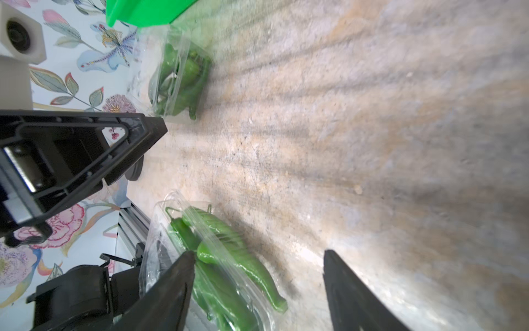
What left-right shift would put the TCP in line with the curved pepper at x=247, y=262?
Left 0.011 m
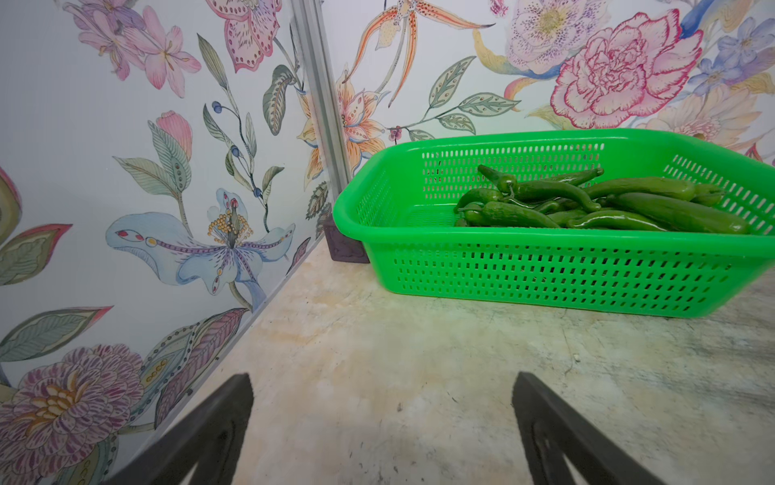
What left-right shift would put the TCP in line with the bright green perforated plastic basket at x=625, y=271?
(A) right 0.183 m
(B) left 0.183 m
(A)
